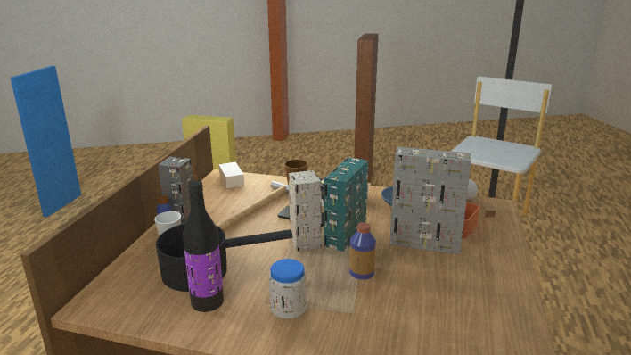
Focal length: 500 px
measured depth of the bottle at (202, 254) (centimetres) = 105
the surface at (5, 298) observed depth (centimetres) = 246
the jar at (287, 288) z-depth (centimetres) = 105
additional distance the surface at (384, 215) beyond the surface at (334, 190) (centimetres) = 25
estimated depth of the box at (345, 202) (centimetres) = 128
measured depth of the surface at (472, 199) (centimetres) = 163
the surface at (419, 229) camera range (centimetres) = 133
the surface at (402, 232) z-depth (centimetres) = 135
